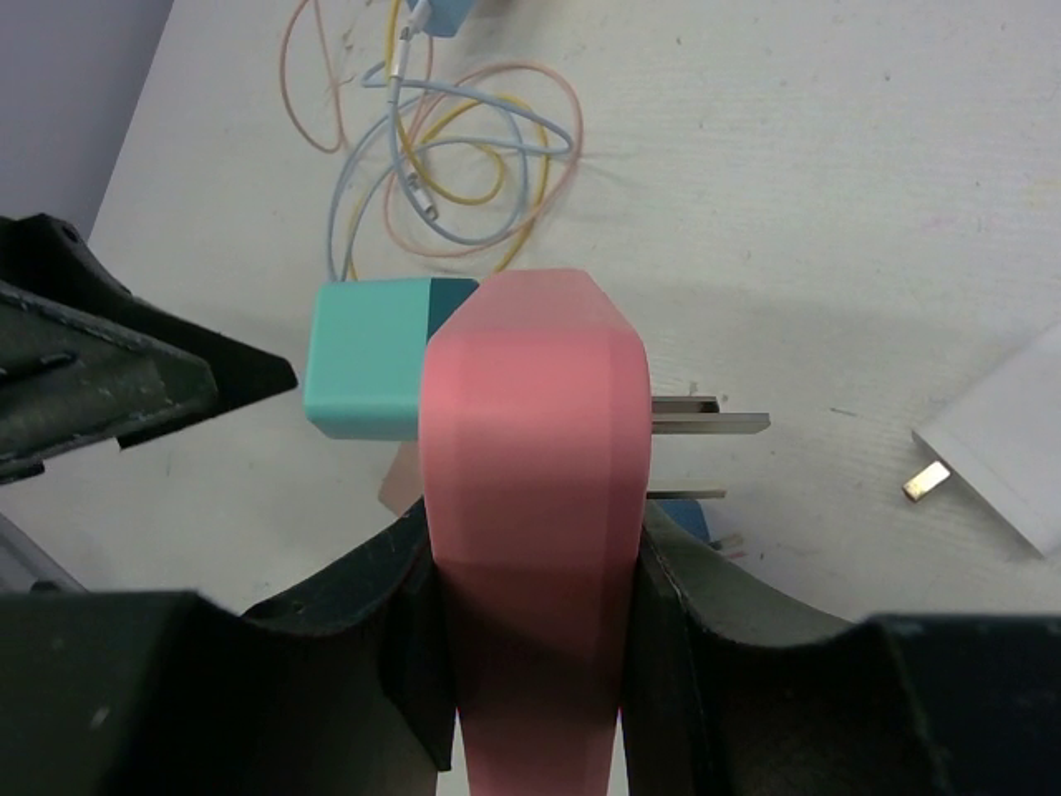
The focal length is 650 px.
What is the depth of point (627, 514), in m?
0.089
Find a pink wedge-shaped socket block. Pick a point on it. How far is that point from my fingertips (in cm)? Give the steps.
Where the fingertips would meet: at (537, 487), depth ~ 14.9 cm
Pink wedge-shaped socket block: at (531, 498), depth ~ 8.7 cm
Ahead = object depth - fingertip depth = 8.7 - 14.9 = -6.2 cm
Right of the fingertips ~ 0.0 cm
Down from the fingertips ~ -0.6 cm
Distance = sqrt(ahead**2 + right**2 + down**2) = sqrt((-6.2)**2 + 0.0**2 + (-0.6)**2) = 6.2 cm
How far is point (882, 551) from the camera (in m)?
0.243
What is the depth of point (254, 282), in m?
0.479
